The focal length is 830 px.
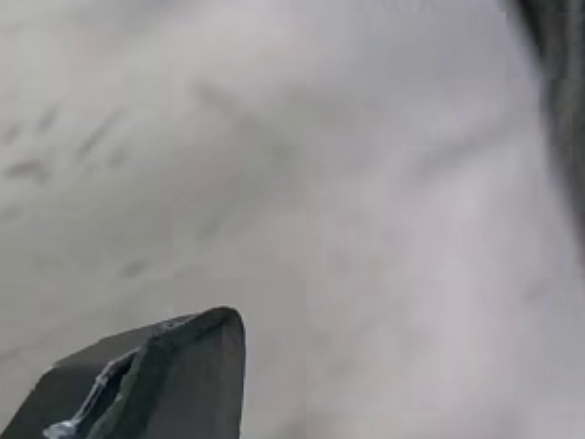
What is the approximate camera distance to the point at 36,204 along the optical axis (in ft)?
0.562

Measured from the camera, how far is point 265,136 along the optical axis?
0.183 m

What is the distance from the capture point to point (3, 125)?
17.6 cm

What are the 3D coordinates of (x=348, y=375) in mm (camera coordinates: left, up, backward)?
(-11, -31, -163)

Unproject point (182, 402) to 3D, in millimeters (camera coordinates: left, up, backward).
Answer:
(10, -18, -80)

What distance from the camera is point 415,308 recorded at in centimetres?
17.1

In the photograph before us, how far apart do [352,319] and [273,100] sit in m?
0.053

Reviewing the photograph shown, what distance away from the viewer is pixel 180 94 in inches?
7.27

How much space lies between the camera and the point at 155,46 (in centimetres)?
18.7

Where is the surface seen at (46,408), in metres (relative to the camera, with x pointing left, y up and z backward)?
(0.020, -0.016, -0.072)

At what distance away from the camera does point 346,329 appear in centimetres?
16.7

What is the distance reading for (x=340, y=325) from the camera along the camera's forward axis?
168 millimetres

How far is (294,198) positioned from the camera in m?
0.178
